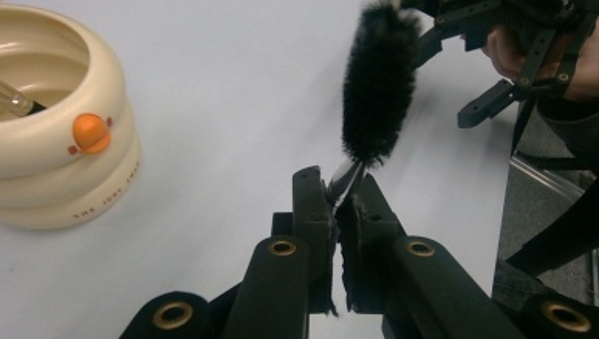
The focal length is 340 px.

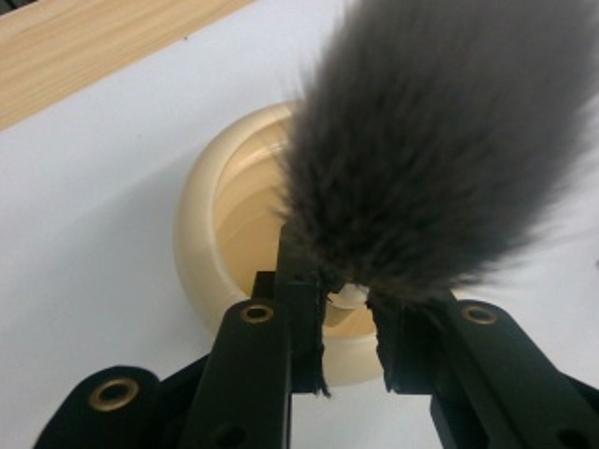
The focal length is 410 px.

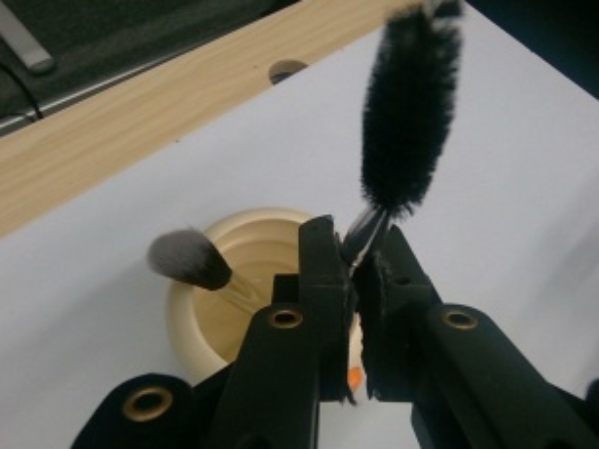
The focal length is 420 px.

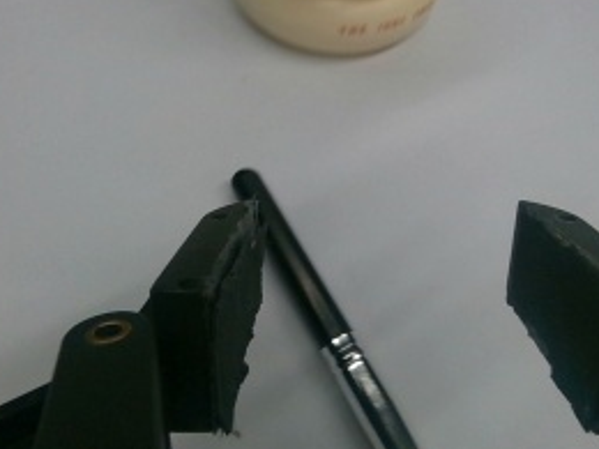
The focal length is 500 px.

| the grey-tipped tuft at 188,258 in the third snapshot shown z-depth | 17.3 centimetres |
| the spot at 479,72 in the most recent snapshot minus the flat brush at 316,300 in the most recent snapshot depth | 6.2 centimetres |
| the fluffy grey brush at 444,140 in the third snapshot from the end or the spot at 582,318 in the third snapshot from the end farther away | the spot at 582,318 in the third snapshot from the end |
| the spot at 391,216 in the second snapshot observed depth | 6.6 centimetres |
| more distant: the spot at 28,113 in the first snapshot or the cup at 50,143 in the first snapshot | the spot at 28,113 in the first snapshot |
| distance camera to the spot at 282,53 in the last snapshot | 23.4 centimetres |
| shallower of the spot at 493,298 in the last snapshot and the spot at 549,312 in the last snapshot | the spot at 549,312 in the last snapshot |
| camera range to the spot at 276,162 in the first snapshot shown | 28.8 centimetres |
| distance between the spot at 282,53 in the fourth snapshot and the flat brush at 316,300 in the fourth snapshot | 12.4 centimetres |
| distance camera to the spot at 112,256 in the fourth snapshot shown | 18.1 centimetres |
